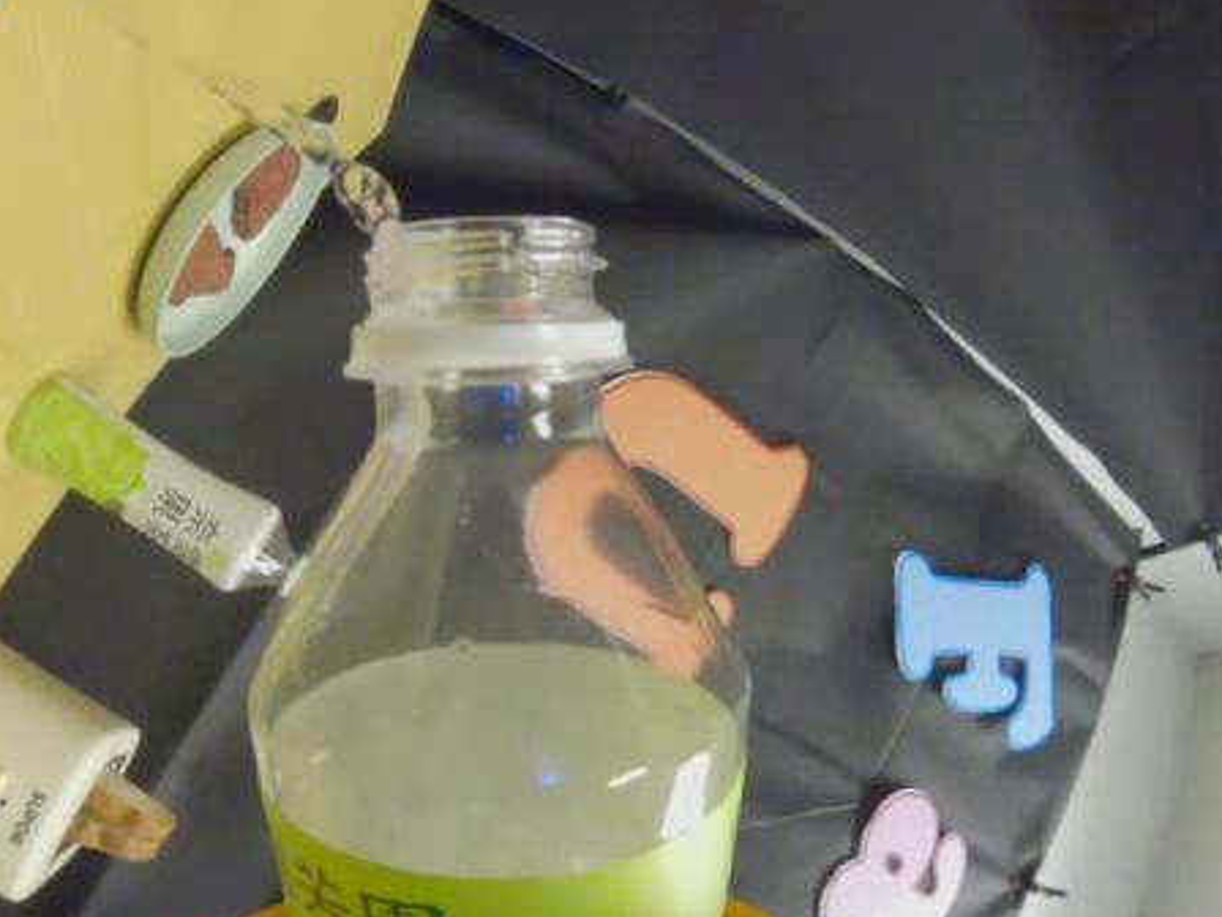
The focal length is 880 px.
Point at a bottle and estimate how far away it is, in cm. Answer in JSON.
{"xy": [492, 702], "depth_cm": 9.2}
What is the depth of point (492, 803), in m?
0.090
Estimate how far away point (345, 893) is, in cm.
9.5
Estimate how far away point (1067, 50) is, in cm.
62.8
